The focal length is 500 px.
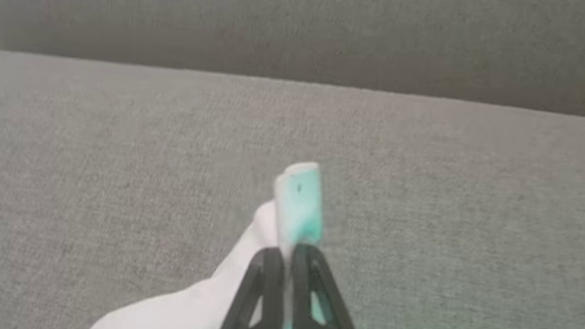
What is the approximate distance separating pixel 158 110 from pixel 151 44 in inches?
8.10

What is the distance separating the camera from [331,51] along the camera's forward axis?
37.6 cm

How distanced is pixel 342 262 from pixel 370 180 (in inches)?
1.55

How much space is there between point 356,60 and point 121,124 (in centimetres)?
21.4

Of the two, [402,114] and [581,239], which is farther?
[402,114]

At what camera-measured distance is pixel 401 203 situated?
186mm

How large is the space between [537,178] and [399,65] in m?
0.195

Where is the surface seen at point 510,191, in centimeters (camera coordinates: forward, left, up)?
(19.0, -8.2, -1.0)

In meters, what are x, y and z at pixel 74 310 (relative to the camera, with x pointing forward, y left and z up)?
(0.158, 0.072, -0.048)

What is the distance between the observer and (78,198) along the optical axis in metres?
0.186

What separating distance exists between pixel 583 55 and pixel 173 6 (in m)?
0.292

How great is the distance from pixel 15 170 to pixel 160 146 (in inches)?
2.28

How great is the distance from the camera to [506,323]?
0.156 meters

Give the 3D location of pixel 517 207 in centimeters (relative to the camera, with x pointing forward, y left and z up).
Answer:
(18.5, -8.3, -1.6)

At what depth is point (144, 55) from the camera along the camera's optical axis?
0.405 m

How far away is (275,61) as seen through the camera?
1.268 feet

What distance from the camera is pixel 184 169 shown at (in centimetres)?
19.4

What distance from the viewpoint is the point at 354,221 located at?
0.589 feet

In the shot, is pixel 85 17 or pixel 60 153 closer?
pixel 60 153

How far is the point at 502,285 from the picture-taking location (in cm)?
16.4

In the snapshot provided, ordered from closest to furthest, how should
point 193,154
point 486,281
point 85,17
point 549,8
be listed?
point 486,281 → point 193,154 → point 549,8 → point 85,17

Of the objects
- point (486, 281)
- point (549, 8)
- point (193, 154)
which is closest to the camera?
point (486, 281)

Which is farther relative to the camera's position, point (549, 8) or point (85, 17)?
point (85, 17)
